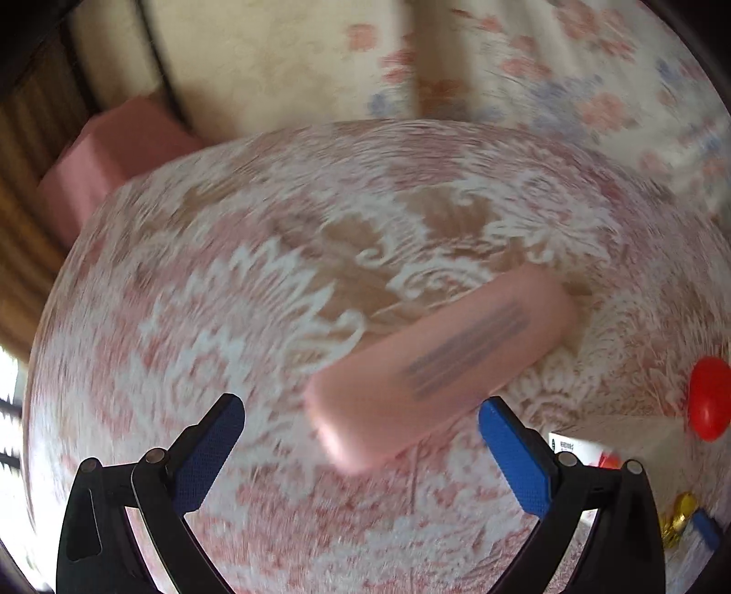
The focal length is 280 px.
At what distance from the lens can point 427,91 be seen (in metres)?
0.39

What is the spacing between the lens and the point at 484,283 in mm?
163

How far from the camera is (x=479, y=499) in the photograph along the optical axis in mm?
110

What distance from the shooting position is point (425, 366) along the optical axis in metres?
0.13

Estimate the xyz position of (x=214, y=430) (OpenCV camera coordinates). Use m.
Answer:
(-0.050, 0.039, 0.081)

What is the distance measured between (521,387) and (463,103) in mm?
529

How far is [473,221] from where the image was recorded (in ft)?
0.61

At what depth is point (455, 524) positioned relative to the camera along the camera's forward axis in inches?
4.14

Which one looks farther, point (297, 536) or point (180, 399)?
point (180, 399)

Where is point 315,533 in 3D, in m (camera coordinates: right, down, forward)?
(-0.023, 0.109, 0.109)

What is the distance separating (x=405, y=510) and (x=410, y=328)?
0.304 feet

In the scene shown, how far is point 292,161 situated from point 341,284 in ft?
0.53

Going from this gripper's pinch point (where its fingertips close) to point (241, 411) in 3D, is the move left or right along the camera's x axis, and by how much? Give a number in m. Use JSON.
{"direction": "left", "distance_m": 0.049}

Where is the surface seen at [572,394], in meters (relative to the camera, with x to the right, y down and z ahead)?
(0.123, 0.046, 0.125)

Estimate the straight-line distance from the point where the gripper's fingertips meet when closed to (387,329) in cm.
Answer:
3.9

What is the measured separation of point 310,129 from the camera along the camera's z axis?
0.27 metres

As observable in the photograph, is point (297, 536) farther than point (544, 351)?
No

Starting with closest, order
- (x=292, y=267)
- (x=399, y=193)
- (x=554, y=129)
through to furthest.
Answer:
(x=292, y=267) → (x=399, y=193) → (x=554, y=129)

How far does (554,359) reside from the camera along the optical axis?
0.447 feet

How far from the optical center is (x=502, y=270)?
16.6 cm

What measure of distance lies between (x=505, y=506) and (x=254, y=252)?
0.735ft

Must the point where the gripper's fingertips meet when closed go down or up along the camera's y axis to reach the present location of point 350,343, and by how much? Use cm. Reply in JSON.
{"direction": "up", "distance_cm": 1.9}

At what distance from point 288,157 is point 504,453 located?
293 mm

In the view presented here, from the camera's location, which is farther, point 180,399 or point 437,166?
point 437,166

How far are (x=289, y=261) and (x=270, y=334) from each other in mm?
53

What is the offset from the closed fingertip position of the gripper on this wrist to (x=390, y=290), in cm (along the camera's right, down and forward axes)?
(1.8, -4.9, 3.6)

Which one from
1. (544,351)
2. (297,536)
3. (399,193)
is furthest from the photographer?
(399,193)
